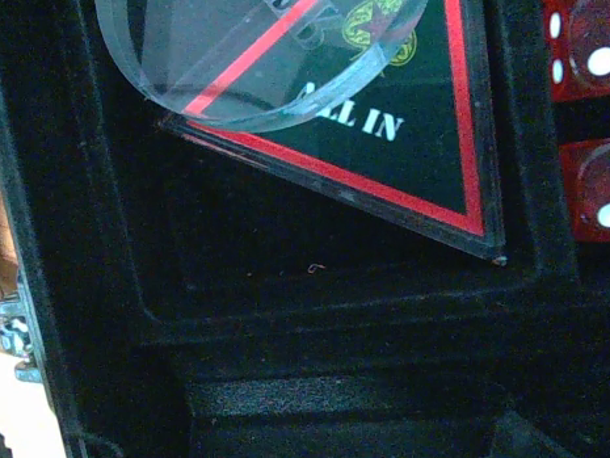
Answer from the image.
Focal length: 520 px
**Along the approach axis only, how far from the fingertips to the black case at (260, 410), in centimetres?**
1.8

